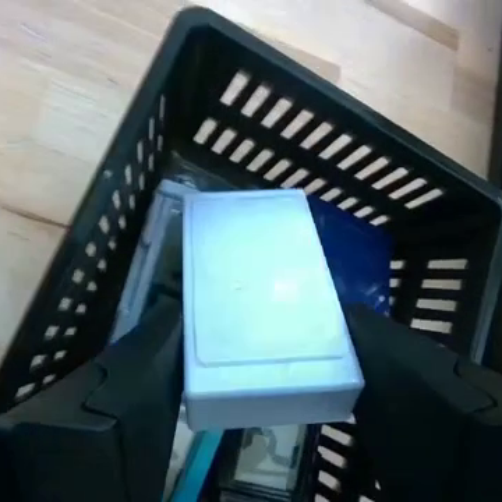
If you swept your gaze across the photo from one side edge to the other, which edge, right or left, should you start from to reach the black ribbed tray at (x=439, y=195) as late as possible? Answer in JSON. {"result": "left"}
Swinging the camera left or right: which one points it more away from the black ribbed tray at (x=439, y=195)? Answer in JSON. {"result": "left"}
